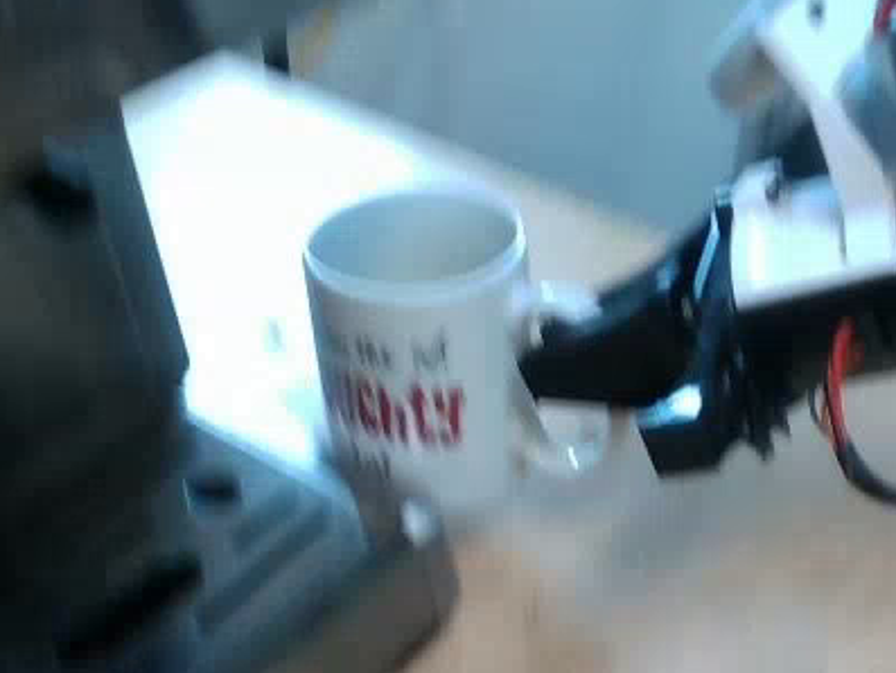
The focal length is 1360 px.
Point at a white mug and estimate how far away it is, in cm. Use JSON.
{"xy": [425, 299], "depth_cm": 46.5}
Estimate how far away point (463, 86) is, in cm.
150.2
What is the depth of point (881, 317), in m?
0.387
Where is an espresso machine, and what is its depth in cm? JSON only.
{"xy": [68, 608], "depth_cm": 43.5}
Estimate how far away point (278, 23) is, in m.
0.336
